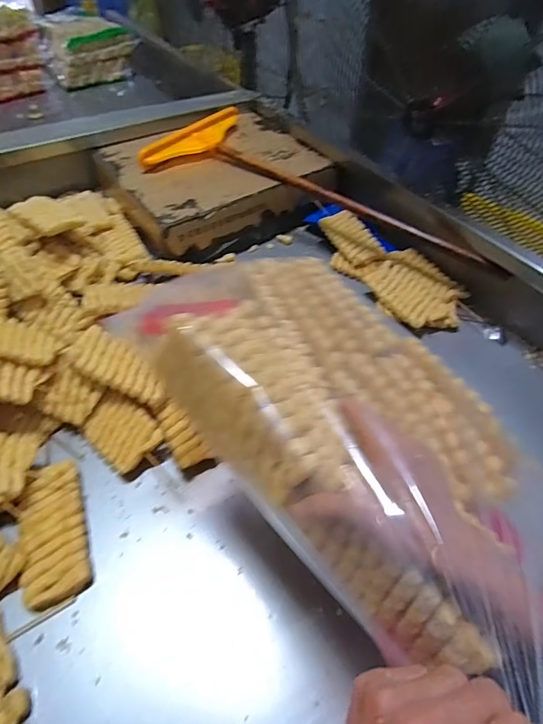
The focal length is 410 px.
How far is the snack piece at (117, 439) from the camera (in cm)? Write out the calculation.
Endpoints: (96, 407), (148, 459)
True size ≈ 10.1 cm
Size in the image = √((148 − 96)² + (459 − 407)²) = 74 px
Depth = focal length × true size ÷ size in the image = 410 × 10.1 ÷ 74 = 56.0 cm
